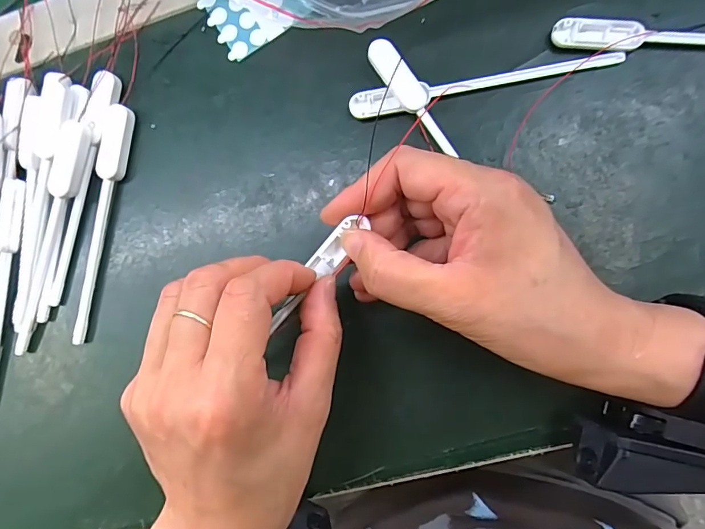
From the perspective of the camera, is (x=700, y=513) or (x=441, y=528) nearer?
(x=441, y=528)

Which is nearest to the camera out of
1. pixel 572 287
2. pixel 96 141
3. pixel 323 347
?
pixel 572 287

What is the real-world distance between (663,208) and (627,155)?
0.033 metres

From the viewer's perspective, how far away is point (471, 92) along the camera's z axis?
0.826ft

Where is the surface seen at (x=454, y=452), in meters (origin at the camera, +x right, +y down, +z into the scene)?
(0.055, 0.101, 0.243)

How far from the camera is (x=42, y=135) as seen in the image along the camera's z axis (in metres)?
0.269

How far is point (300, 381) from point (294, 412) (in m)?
0.013

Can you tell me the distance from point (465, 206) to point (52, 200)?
0.801 ft

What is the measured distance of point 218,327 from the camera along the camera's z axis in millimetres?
170

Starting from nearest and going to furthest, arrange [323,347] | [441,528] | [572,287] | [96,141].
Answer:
[572,287], [323,347], [96,141], [441,528]

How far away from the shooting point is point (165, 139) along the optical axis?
10.97 inches

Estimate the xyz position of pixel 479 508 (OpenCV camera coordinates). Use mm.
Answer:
(89, 171, 317)

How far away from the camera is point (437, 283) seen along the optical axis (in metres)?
0.180

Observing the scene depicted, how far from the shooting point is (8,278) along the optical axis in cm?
28.1

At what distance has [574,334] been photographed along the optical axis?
0.170 m

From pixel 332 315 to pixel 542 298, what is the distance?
8.7cm

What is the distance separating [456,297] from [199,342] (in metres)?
0.099

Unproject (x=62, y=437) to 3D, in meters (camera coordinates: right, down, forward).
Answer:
(-0.178, 0.106, 0.278)

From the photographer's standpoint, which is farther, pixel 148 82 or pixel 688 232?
pixel 148 82

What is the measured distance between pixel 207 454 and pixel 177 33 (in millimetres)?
249

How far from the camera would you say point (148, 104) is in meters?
0.282

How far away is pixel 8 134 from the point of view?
276mm

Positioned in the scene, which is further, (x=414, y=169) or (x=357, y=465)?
(x=357, y=465)
